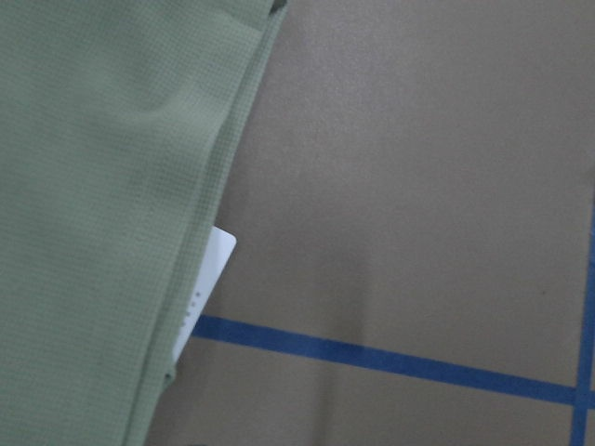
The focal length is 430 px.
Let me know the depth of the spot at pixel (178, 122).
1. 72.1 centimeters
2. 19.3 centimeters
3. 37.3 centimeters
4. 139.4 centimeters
2.

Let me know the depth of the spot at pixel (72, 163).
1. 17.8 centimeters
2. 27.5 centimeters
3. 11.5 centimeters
1.

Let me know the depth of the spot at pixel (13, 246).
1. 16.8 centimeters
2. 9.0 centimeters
1.

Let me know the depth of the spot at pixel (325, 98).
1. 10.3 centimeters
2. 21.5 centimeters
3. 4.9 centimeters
2.

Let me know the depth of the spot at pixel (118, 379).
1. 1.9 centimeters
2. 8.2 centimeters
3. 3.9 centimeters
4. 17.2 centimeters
4.

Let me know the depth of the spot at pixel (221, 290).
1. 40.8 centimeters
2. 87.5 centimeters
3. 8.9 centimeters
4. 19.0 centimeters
4.

